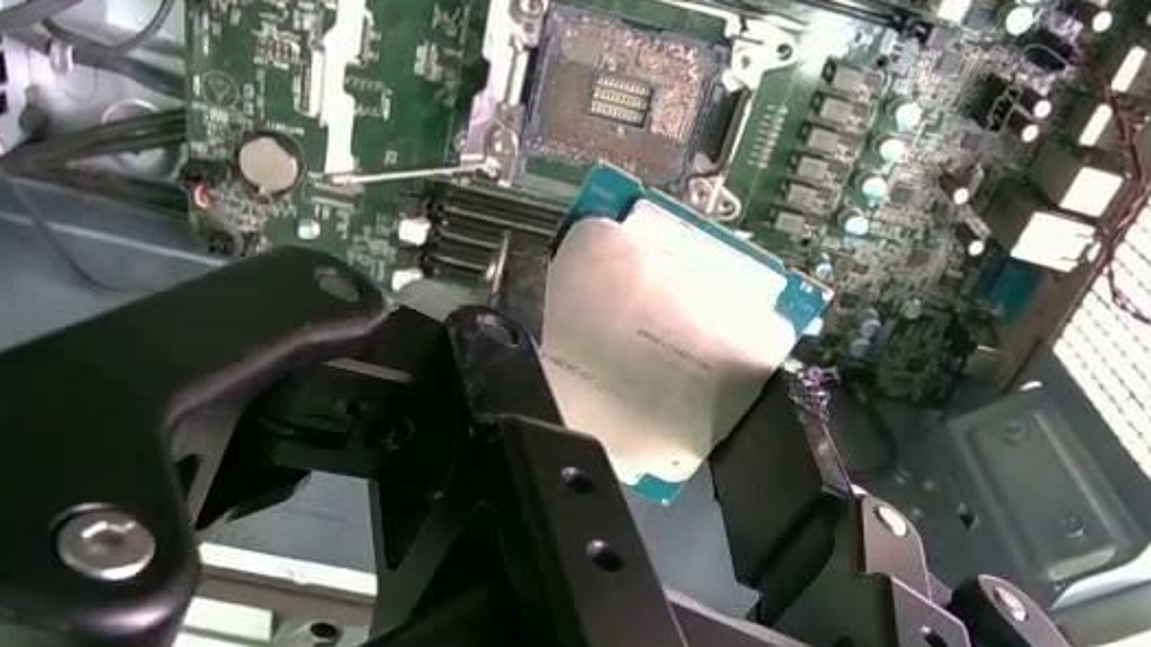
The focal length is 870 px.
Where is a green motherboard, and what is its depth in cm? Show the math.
Pixel: (823, 55)
Opposite edges: (189, 137), (1060, 137)
Size in pixels = 1060 - 189 = 871 px
True size ≈ 29.8 cm
Depth = focal length × true size / size in pixels = 870 × 29.8 / 871 = 29.8 cm
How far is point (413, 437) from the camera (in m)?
0.110
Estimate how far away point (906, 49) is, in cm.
27.8
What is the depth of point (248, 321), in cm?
9.0
